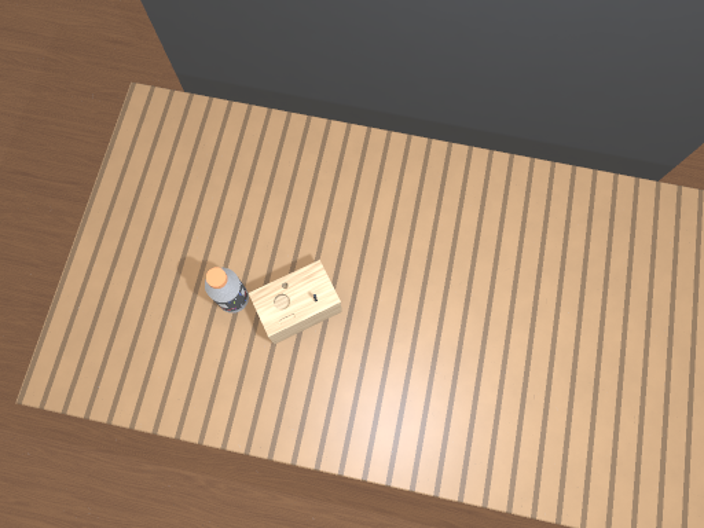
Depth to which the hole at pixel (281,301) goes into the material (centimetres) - 1.1 cm
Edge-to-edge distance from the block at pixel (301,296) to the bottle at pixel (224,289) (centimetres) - 1.4 cm
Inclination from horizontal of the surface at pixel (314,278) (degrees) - 0°
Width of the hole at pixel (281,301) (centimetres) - 2.6 cm
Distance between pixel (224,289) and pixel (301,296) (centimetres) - 12.0 cm
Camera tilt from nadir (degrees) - 16°
